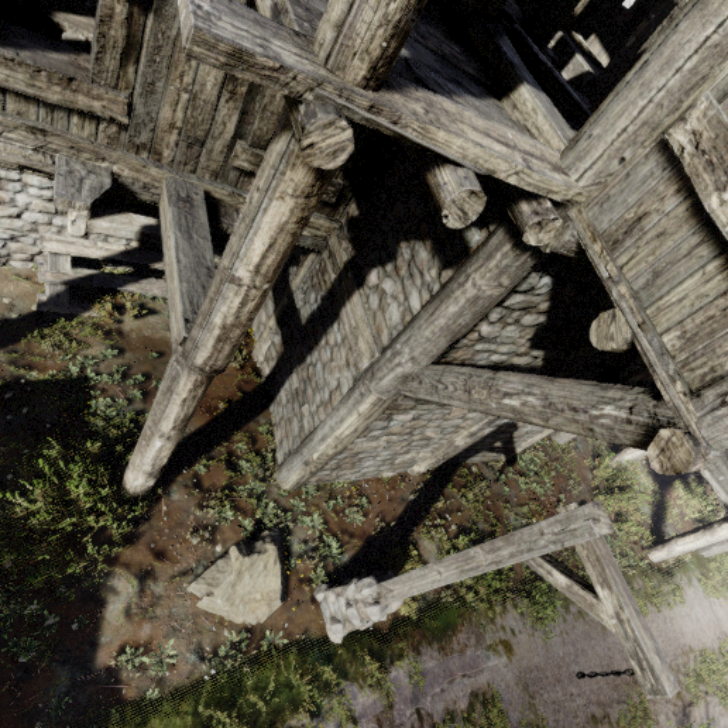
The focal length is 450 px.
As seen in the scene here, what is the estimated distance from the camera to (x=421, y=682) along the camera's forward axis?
650cm

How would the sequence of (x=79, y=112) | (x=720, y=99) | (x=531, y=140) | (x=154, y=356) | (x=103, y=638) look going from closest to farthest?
1. (x=720, y=99)
2. (x=531, y=140)
3. (x=79, y=112)
4. (x=103, y=638)
5. (x=154, y=356)

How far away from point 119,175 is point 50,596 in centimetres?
525

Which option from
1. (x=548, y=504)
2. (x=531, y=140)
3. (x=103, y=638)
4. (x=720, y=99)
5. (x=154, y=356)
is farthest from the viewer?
(x=548, y=504)

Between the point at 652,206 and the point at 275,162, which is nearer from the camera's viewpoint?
the point at 275,162

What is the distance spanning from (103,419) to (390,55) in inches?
276

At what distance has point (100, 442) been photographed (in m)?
7.13

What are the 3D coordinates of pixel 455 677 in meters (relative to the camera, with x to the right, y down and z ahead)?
(1.47, 5.06, 6.83)

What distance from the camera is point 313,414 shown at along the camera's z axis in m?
6.99

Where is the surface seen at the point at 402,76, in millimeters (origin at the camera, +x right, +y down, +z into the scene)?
(280, -1948, 3222)

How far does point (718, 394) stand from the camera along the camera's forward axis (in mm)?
2694

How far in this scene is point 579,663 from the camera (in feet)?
25.8

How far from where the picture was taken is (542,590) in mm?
8698

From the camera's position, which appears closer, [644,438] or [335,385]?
[644,438]

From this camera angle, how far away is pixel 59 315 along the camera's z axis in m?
8.37

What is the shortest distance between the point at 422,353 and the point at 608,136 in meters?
2.60

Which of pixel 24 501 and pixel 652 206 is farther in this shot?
pixel 24 501

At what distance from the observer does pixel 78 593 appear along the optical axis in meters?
5.97

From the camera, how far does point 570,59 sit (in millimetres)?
9133

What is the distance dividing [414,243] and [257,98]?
2.22m

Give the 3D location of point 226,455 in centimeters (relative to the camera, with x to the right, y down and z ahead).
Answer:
(-228, 155, 766)

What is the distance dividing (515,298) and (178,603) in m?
6.00

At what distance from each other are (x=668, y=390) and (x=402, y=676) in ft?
19.9
